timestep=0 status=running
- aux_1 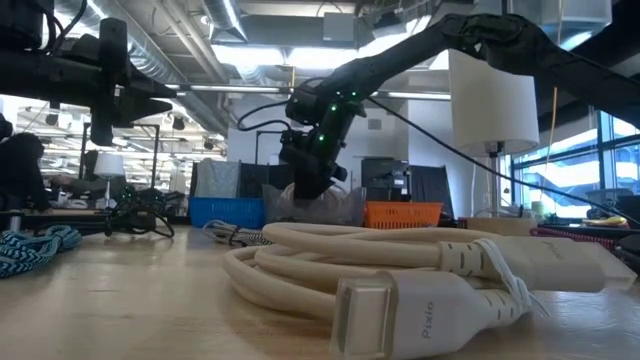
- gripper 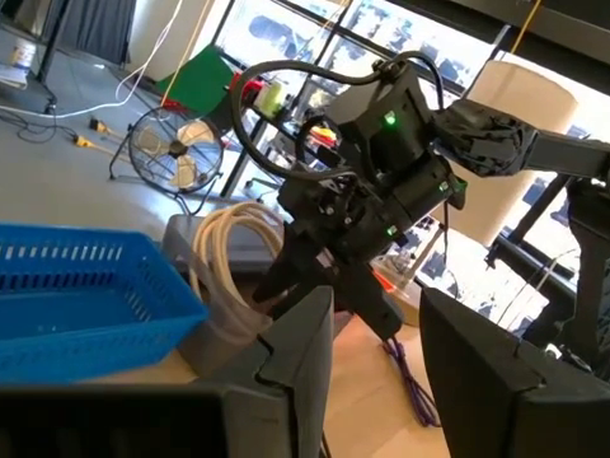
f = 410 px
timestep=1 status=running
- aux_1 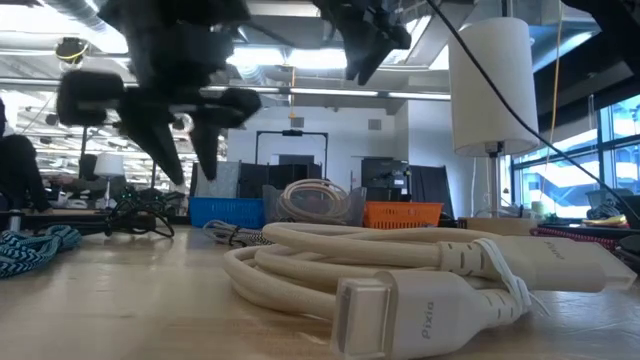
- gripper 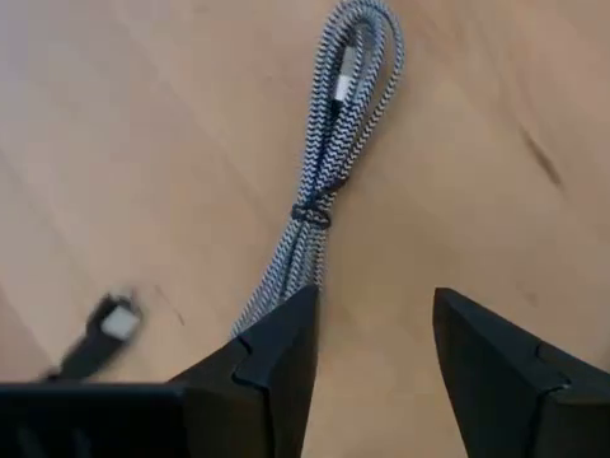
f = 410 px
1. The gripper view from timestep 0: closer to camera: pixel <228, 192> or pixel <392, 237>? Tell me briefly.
Pixel <392, 237> is closest.
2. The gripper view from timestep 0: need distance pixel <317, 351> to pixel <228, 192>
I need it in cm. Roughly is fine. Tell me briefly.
Around 336 cm, point to point.
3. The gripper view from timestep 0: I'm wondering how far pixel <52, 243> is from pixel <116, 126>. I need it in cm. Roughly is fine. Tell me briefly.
Around 350 cm, point to point.
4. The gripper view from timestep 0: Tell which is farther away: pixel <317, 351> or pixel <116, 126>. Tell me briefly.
Pixel <116, 126> is further away.
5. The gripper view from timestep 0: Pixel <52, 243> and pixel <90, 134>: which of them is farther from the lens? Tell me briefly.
Probably pixel <90, 134>.
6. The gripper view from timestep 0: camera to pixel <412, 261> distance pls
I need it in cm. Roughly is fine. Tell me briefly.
About 71 cm from the camera.
